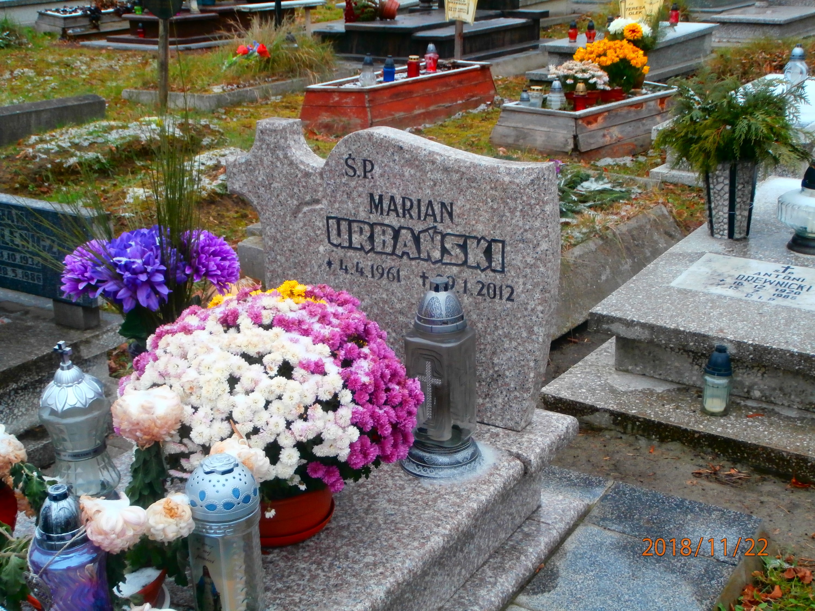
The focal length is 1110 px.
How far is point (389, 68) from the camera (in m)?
7.551
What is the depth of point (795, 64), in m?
6.252
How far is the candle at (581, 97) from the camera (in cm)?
704.2
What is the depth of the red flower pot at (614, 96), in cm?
688.2
